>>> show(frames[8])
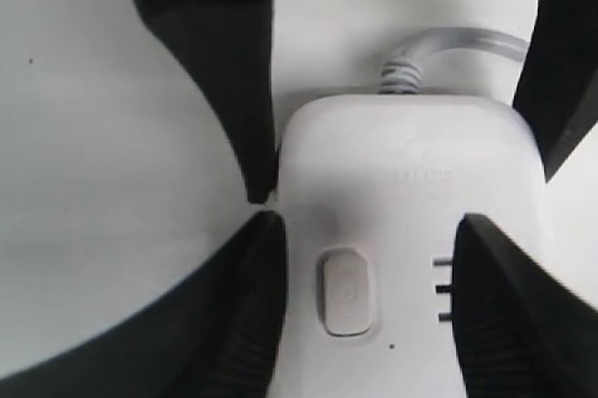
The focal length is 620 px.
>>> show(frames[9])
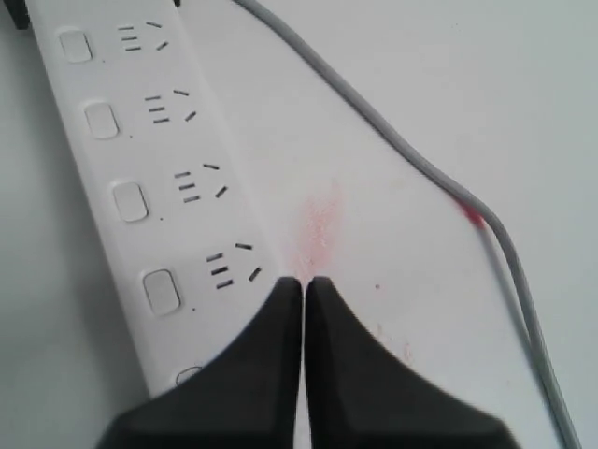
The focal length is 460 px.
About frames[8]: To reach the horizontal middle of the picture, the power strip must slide left.
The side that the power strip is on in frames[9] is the left.
